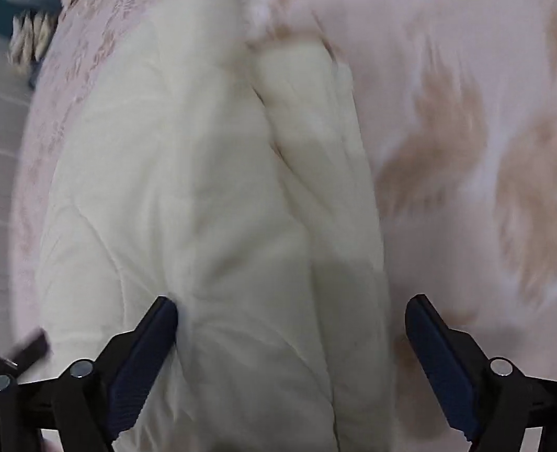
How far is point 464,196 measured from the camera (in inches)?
4.87

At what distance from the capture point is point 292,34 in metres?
0.20

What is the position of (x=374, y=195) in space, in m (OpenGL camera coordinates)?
(0.044, 0.014, -0.144)

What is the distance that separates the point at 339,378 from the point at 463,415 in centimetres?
6.7

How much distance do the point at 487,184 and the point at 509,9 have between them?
0.10 m

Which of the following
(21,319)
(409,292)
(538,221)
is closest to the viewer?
(538,221)

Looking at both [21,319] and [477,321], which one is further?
[21,319]

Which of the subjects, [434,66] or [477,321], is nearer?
[477,321]

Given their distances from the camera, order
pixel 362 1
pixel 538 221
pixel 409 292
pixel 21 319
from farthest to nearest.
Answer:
1. pixel 21 319
2. pixel 362 1
3. pixel 409 292
4. pixel 538 221

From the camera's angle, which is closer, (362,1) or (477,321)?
(477,321)

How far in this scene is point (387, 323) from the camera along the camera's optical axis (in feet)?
0.43

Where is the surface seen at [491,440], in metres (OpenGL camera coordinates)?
(0.043, -0.045, -0.045)

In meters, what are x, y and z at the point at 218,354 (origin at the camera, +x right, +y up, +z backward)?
(-0.023, -0.048, -0.113)

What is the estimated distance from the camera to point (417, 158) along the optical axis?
139 mm

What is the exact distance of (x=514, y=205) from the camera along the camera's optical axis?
0.11 metres

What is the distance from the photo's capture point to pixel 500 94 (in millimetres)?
116

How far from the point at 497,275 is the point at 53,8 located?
202.8 centimetres

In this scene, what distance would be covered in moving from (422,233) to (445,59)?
0.09 metres

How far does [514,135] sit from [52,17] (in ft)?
6.68

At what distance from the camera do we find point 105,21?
487mm

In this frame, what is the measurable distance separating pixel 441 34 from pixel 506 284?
5.18 inches

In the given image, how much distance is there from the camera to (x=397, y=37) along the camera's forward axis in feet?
0.50

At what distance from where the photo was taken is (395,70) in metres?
0.15
